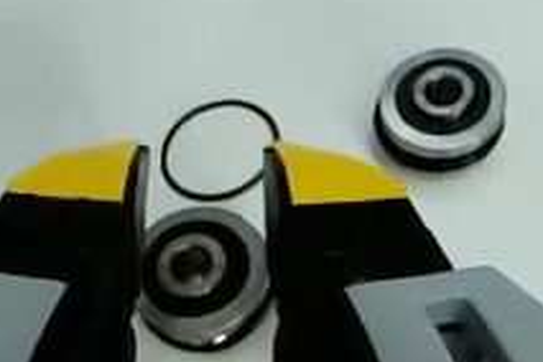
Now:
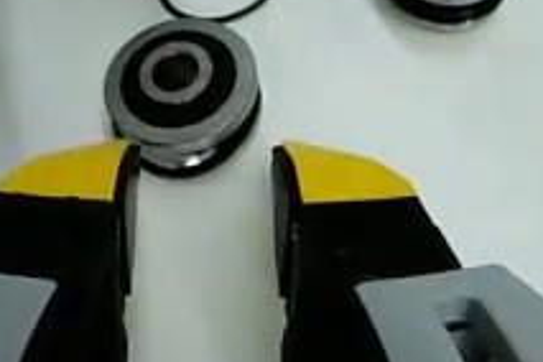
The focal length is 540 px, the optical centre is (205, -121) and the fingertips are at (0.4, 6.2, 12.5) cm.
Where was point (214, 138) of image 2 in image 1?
[233, 325]
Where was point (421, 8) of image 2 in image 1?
[422, 163]
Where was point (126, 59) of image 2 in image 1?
[140, 252]
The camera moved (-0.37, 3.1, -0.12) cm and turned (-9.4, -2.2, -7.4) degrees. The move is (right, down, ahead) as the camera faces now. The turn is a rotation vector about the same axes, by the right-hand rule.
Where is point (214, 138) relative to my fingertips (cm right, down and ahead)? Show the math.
Same point in image 1: (233, 325)
Lens distortion: too large to triangulate
Estimated depth ~ 12.1 cm
Right of the camera ~ 0.2 cm
Down from the camera ~ 6.3 cm
Offset = (right, down, depth) - fingertips = (0.2, 6.3, 12.1) - (0.4, 6.2, 12.5) = (-0.2, 0.1, -0.4) cm
Between the fingers? yes
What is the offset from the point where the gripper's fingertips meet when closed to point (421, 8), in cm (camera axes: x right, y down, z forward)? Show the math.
Same point in image 1: (422, 163)
Lens distortion: too large to triangulate
Estimated depth ~ 14.6 cm
Right of the camera ~ 6.3 cm
Down from the camera ~ 3.8 cm
Offset = (right, down, depth) - fingertips = (6.3, 3.8, 14.6) - (0.4, 6.2, 12.5) = (5.9, -2.4, 2.1) cm
Between the fingers? no
